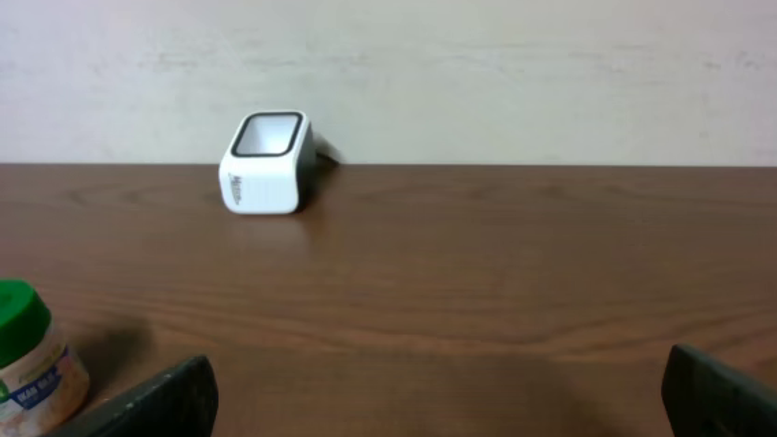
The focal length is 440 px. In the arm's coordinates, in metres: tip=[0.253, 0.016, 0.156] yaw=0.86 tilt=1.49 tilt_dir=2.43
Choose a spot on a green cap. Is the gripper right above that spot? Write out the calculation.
Green cap: pixel (25, 317)
Going straight down, the gripper lands: below the image
Offset right in the image ≈ -0.237 m
Offset up in the image ≈ 0.127 m
Image right, in the arm's axes = (cos(yaw), sin(yaw)) = (cos(0.86), sin(0.86)) = (0.652, 0.758)
Image up, in the arm's axes = (-sin(yaw), cos(yaw)) = (-0.758, 0.652)
Move = offset right × image right + offset up × image up = -0.237 × (0.652, 0.758) + 0.127 × (-0.758, 0.652) = (-0.251, -0.097) m
Target = tip + move = (0.253, 0.016) + (-0.251, -0.097) = (0.002, -0.081) m
Distance to move = √((-0.251)² + (-0.097)²) = 0.269 m
Lined up (within 0.02 m)? 0.269 ≥ 0.02, so no
